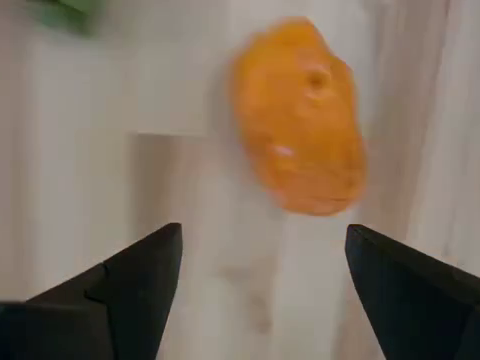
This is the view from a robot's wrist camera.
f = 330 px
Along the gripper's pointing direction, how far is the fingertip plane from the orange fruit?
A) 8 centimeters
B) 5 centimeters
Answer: B)
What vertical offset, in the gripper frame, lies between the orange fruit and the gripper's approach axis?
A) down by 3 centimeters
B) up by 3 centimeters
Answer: B)
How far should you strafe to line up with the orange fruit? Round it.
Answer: right by 2 centimeters
